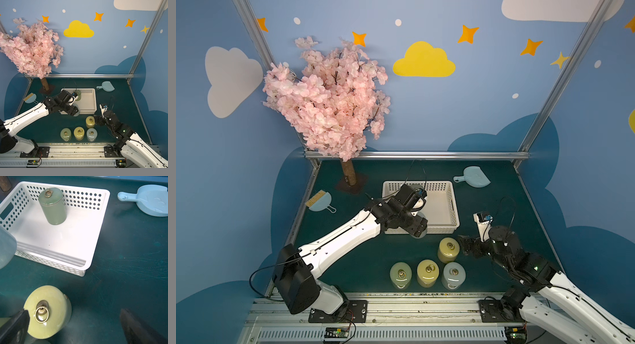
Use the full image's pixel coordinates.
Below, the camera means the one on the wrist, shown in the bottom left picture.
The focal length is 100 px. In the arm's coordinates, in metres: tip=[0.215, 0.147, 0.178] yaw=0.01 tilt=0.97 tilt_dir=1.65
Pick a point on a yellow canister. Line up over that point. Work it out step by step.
Yellow canister: at (47, 311)
Going straight down, the gripper lands at: (80, 319)
Offset right in the image ≈ -0.052 m
Offset up in the image ≈ 0.011 m
Image right, in the arm's axes = (cos(yaw), sin(yaw)) = (cos(0.01), sin(0.01)) = (1.000, 0.010)
Image up, in the arm's axes = (-sin(yaw), cos(yaw)) = (-0.010, 1.000)
Move = offset right * image right + offset up * image up = -0.052 * (1.000, 0.010) + 0.011 * (-0.010, 1.000) = (-0.052, 0.010) m
Goal = tip + move = (0.215, 0.147) + (-0.052, 0.010) = (0.163, 0.157) m
Length of the move = sqrt((-0.052)^2 + 0.010^2) = 0.053 m
Lined up to begin with (within 0.02 m)? 0.053 >= 0.02, so no
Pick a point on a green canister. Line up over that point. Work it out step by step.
Green canister: at (53, 208)
Going straight down, the gripper lands at: (80, 319)
Offset right in the image ≈ -0.072 m
Offset up in the image ≈ 0.289 m
Image right, in the arm's axes = (cos(yaw), sin(yaw)) = (cos(0.01), sin(0.01)) = (1.000, 0.010)
Image up, in the arm's axes = (-sin(yaw), cos(yaw)) = (-0.010, 1.000)
Move = offset right * image right + offset up * image up = -0.072 * (1.000, 0.010) + 0.289 * (-0.010, 1.000) = (-0.075, 0.288) m
Goal = tip + move = (0.215, 0.147) + (-0.075, 0.288) = (0.140, 0.435) m
Length of the move = sqrt((-0.075)^2 + 0.288^2) = 0.298 m
Lined up to begin with (within 0.02 m)? 0.298 >= 0.02, so no
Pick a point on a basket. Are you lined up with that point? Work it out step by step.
Basket: at (53, 263)
Going straight down, the gripper lands at: (80, 319)
Offset right in the image ≈ -0.065 m
Offset up in the image ≈ 0.120 m
Image right, in the arm's axes = (cos(yaw), sin(yaw)) = (cos(0.01), sin(0.01)) = (1.000, 0.010)
Image up, in the arm's axes = (-sin(yaw), cos(yaw)) = (-0.010, 1.000)
Move = offset right * image right + offset up * image up = -0.065 * (1.000, 0.010) + 0.120 * (-0.010, 1.000) = (-0.066, 0.119) m
Goal = tip + move = (0.215, 0.147) + (-0.066, 0.119) = (0.149, 0.266) m
Length of the move = sqrt((-0.066)^2 + 0.119^2) = 0.136 m
Lined up (within 0.02 m)? 0.136 >= 0.02, so no
